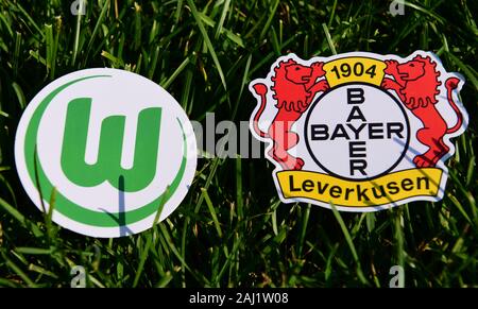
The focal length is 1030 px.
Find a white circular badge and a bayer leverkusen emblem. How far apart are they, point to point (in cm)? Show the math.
White circular badge: pixel (106, 151), depth ≈ 45.3 cm
Bayer leverkusen emblem: pixel (358, 127), depth ≈ 45.7 cm
Difference in the image plane ≈ 11.1 cm
Depth difference = 45.7 - 45.3 = 0.4 cm
Straight-line distance = √(difference in the image plane² + depth difference²) = √(11.1² + 0.4²) = 11.1 cm
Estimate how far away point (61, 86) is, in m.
0.46
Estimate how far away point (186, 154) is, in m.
0.46
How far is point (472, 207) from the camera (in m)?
0.43
